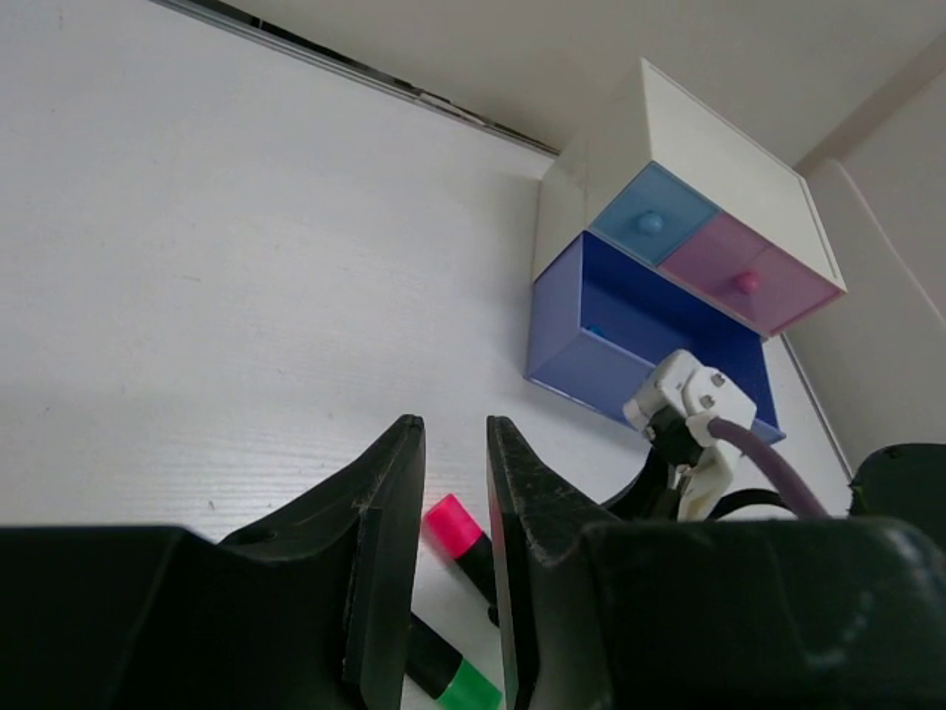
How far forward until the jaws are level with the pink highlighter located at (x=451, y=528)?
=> Around 6.3 cm forward.
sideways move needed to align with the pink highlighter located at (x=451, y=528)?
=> It's 0.9 cm to the left.
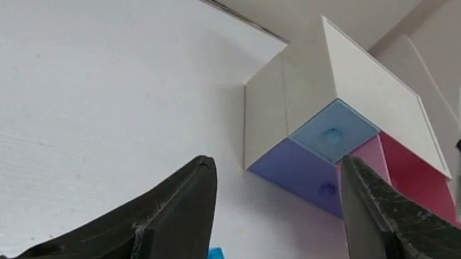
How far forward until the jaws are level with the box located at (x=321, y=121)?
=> Around 23.0 cm forward.
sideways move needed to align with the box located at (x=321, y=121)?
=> It's 3.6 cm to the right.
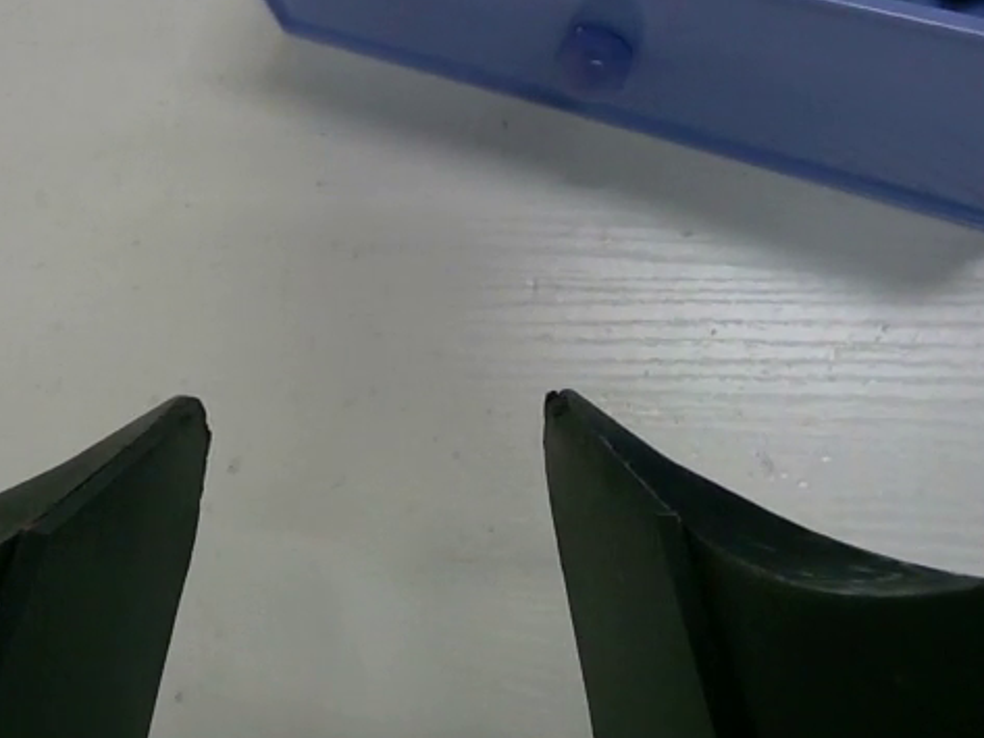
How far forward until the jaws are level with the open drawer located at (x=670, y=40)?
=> Around 9.2 cm forward.
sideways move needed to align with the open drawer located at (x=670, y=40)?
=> It's 6.9 cm to the right.
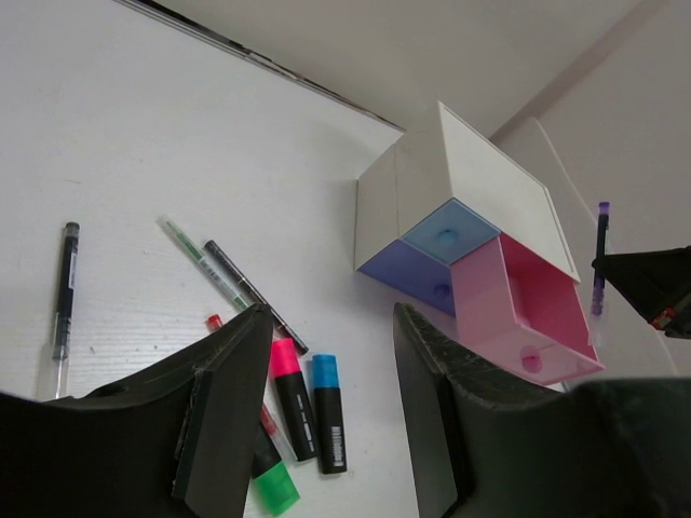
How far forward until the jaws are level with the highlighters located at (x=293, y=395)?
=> Around 6.1 cm forward.
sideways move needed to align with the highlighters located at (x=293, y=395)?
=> It's 4.2 cm to the left.
